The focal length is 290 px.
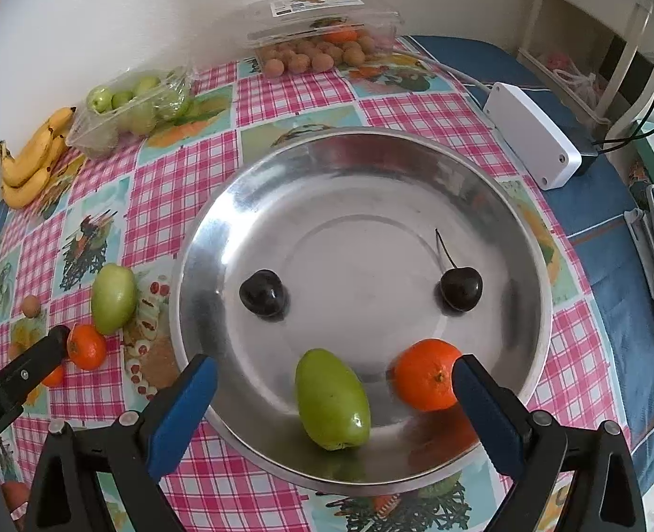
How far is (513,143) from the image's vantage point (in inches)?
8.82

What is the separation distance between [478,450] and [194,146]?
0.33 metres

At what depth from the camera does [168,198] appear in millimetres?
232

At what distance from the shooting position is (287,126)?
252mm

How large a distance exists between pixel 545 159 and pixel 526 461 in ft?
0.83

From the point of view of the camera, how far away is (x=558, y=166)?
0.18 m

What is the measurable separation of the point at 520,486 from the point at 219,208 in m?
0.21

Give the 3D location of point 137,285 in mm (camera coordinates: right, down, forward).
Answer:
(-155, 15, 200)

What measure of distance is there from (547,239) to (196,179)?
1.016ft

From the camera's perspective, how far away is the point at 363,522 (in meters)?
0.12

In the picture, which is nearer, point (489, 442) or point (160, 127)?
point (489, 442)

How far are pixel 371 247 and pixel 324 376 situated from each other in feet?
0.32

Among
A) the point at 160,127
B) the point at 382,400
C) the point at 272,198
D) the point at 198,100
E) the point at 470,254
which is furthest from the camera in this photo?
the point at 198,100

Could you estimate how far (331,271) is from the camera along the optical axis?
0.630 ft

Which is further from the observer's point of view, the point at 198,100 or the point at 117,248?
the point at 198,100

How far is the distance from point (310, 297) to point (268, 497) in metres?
0.14

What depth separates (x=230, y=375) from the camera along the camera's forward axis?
0.16 m

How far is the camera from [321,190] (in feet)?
0.70

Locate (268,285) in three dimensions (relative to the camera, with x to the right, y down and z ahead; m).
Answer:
(-0.035, 0.011, 0.170)

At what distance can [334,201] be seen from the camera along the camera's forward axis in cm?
21.2

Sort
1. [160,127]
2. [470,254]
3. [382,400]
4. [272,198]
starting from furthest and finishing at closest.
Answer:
[160,127]
[272,198]
[470,254]
[382,400]

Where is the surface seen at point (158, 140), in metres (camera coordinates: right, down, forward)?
(-0.193, -0.144, 0.268)

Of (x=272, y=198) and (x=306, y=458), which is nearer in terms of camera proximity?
(x=306, y=458)
